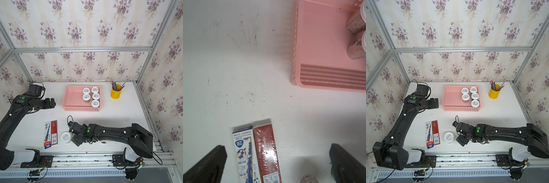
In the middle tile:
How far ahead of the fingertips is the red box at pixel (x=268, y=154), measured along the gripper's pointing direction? ~0.110 meters
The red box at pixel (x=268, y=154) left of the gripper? yep
